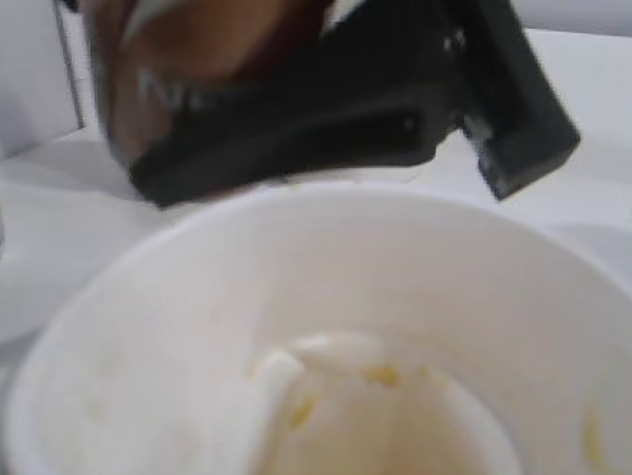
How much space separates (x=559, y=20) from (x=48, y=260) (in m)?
0.528

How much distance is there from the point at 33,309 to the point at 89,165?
0.155 metres

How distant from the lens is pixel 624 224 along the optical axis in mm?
328

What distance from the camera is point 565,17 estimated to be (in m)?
0.648

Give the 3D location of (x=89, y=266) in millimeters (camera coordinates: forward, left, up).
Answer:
(309, 98, -12)

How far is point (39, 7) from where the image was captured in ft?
1.406

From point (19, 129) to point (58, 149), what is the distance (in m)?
0.024

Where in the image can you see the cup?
[354,398]

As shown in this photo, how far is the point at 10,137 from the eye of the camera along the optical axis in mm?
427

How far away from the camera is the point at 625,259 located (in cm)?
30.3

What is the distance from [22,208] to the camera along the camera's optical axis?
36.2 cm

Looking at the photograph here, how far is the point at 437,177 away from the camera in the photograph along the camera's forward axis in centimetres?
39.1

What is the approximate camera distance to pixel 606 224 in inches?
12.95

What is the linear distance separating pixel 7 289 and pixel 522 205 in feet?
0.782

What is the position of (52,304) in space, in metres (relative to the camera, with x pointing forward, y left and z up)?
(0.281, 0.103, -0.026)
